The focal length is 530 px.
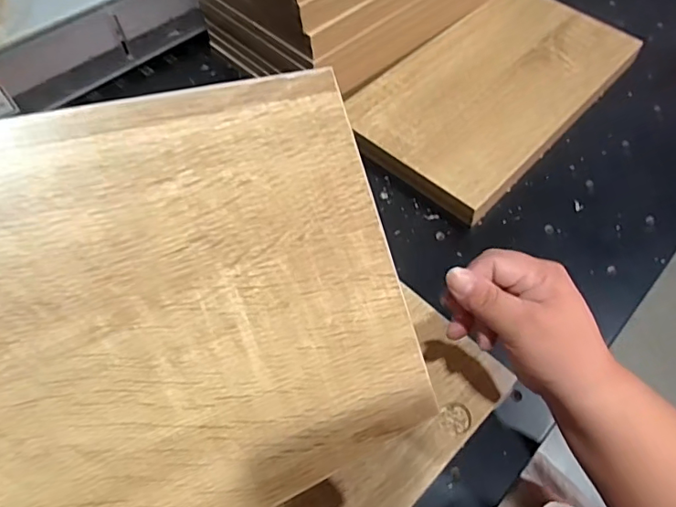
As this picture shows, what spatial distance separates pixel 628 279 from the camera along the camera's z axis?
0.48m

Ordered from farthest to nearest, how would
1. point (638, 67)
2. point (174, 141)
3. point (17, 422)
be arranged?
1. point (638, 67)
2. point (174, 141)
3. point (17, 422)

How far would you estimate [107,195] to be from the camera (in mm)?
241

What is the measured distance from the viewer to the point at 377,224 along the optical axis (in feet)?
0.94

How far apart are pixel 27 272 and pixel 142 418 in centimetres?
7.6

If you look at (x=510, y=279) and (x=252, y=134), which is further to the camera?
(x=510, y=279)

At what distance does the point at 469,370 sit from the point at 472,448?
6.2 cm

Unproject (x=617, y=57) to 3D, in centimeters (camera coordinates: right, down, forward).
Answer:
(34.2, -23.9, 61.2)

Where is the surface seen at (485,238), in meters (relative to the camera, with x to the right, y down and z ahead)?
(0.147, -0.014, 0.516)

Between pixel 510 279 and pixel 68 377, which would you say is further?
pixel 510 279

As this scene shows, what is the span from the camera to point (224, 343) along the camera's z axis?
0.26 metres

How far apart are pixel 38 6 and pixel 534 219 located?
1.796 feet

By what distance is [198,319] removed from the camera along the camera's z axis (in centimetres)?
25.3

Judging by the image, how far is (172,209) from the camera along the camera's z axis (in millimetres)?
251

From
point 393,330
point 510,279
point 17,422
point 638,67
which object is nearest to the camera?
point 17,422

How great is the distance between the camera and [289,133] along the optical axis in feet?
0.90

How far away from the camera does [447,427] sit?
41.6cm

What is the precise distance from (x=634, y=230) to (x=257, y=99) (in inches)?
16.68

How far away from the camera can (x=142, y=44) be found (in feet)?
2.05

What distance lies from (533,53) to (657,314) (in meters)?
1.15

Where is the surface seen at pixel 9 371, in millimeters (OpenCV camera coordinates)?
(-127, 46, 228)

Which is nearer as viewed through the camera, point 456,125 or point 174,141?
point 174,141

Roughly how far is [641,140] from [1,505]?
635 mm
